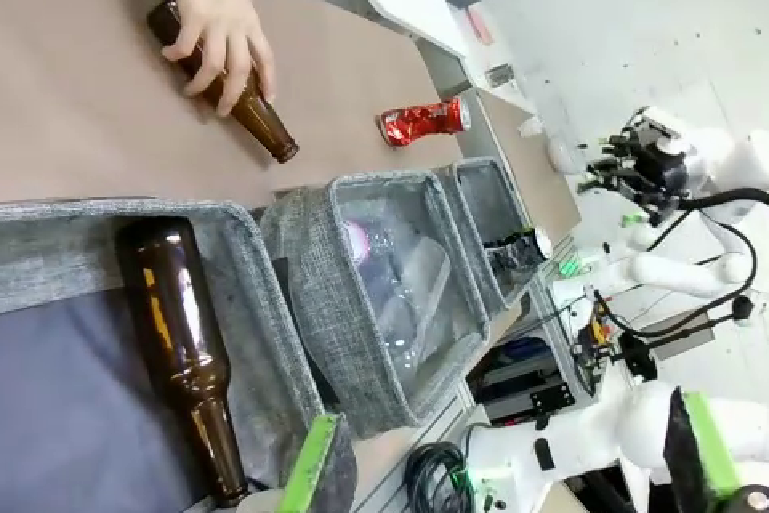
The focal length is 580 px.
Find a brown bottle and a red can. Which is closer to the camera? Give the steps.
Brown bottle: pixel (157, 254), depth ≈ 34.8 cm
Red can: pixel (410, 124), depth ≈ 82.3 cm
Comparison: 34.8 < 82.3
Answer: brown bottle
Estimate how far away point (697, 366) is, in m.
3.14
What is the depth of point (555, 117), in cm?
328.7
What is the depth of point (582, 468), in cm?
90.1
